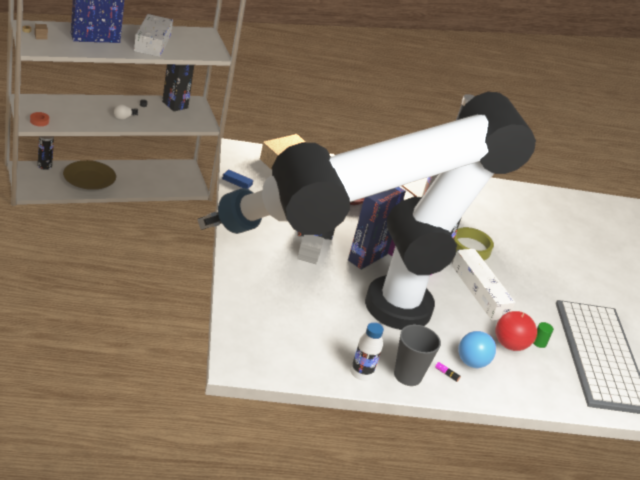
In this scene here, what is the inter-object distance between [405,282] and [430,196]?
0.183 meters

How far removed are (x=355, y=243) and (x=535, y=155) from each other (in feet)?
8.978

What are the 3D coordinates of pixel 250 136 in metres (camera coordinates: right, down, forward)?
(-0.289, -0.431, 4.321)

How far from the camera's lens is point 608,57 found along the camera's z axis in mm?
5759

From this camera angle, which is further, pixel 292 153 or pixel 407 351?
pixel 407 351

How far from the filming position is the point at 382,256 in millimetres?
2187

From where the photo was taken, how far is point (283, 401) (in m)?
1.829

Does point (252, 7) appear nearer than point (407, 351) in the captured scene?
No

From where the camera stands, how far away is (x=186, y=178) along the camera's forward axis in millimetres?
3950

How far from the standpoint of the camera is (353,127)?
14.945ft

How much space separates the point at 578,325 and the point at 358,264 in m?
0.464

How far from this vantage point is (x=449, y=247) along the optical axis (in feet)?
6.288

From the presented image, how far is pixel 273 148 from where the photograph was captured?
7.755 feet

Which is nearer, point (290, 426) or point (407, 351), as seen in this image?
point (407, 351)

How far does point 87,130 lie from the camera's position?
3.556 metres

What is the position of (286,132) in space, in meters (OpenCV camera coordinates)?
(-0.142, -0.456, 4.406)

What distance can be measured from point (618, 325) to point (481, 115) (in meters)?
0.606
